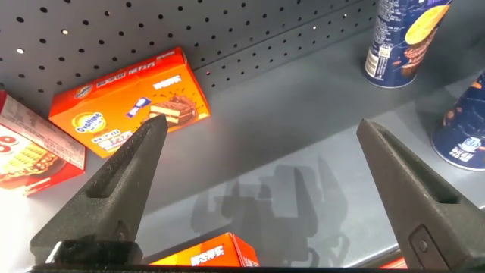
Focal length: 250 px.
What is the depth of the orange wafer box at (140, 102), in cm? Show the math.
Actual span ~ 17.9 cm
Opposite edges: (66, 131), (196, 81)
Span in the image = sqrt((196 - 66)**2 + (131 - 81)**2) = 139 px
Depth = focal length * actual span / span in the image = 250 * 17.9 / 139 = 32.2 cm
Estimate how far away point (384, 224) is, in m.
0.251
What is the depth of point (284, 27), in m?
0.348
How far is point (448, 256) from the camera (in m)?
0.067
